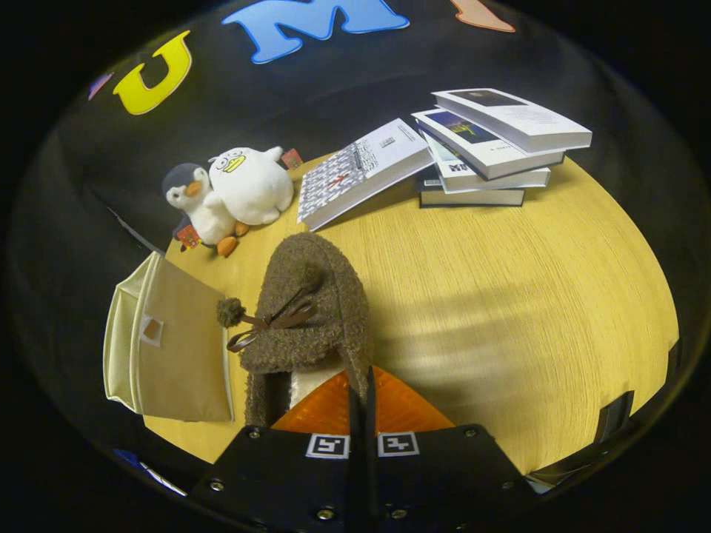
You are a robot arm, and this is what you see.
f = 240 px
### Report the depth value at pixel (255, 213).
44.0 cm

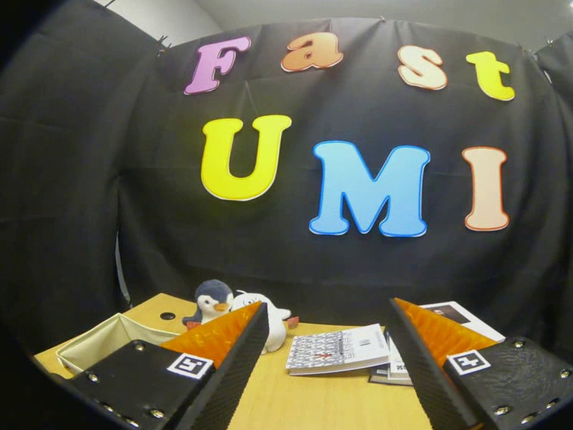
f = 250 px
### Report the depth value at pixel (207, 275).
84.2 cm

